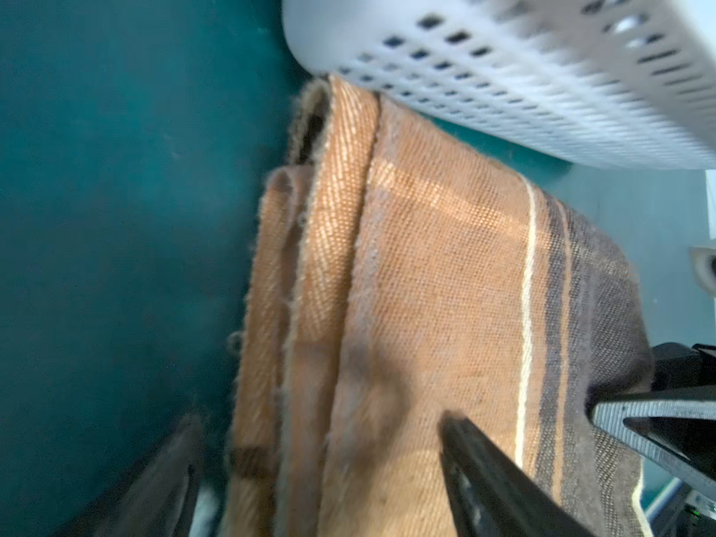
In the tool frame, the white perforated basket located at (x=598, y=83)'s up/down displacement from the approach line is 9.3 cm up.
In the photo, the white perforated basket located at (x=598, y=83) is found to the right of the gripper.
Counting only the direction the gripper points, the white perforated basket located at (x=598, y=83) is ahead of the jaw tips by 5.2 cm.
